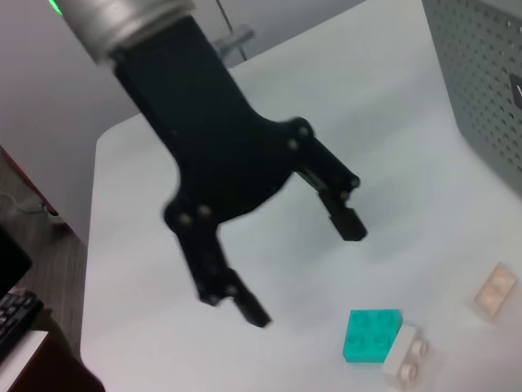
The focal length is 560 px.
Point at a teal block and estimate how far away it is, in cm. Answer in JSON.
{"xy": [373, 328], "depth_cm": 33.7}
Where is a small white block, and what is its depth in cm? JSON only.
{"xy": [400, 370], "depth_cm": 31.1}
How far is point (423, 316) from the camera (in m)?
0.341
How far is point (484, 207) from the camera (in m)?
0.389
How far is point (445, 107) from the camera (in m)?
0.493
